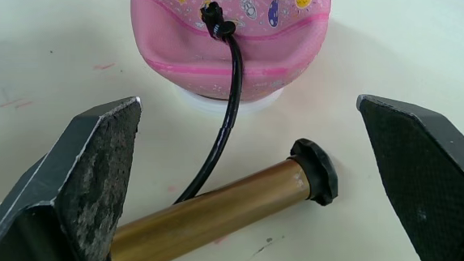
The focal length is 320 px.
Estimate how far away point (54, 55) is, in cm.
37.2
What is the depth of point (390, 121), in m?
0.084
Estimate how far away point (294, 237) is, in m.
0.205
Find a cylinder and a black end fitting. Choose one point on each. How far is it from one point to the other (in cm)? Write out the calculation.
Cylinder: pixel (166, 234), depth ≈ 18.3 cm
Black end fitting: pixel (310, 156), depth ≈ 21.7 cm
Gap across the image ≈ 10.0 cm
Depth gap = 21.7 - 18.3 = 3.4 cm
Total distance = √(gap across the image² + depth gap²) = √(10.0² + 3.4²) = 10.6 cm
